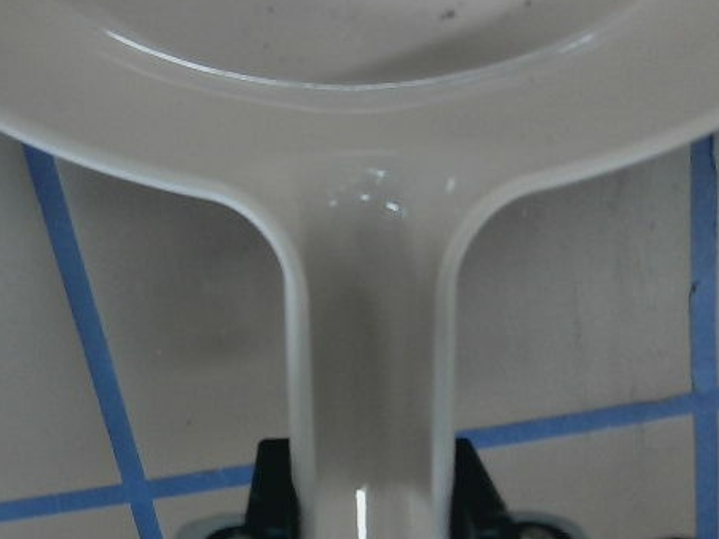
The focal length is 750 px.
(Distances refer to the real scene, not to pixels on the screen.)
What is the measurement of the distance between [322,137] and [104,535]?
0.24 m

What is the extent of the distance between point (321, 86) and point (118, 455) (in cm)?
19.4

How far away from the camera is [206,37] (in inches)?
6.99

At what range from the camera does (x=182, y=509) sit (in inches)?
12.28

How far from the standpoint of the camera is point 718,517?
0.33m

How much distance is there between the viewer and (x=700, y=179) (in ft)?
0.92

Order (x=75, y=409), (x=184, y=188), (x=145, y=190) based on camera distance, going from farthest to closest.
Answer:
(x=75, y=409) → (x=145, y=190) → (x=184, y=188)

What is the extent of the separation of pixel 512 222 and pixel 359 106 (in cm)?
12.6

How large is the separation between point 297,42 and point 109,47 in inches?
1.74

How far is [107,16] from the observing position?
0.17m

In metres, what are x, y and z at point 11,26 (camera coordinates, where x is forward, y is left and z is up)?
(0.148, 0.070, 0.049)

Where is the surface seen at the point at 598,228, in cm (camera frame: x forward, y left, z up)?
(28.5, -8.9, 1.5)

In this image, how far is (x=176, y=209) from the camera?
0.895ft

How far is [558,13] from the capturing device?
0.18m

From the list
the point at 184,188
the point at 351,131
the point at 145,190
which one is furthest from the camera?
the point at 145,190

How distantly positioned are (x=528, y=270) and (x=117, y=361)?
0.539 ft

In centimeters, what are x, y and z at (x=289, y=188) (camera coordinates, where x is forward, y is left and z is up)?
(14.1, 1.3, 1.5)

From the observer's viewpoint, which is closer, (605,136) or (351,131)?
(605,136)

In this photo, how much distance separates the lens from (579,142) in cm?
14.1

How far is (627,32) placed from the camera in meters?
0.17

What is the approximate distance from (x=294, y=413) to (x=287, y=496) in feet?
0.05

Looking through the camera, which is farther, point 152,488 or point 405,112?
point 152,488

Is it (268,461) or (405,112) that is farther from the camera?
(405,112)
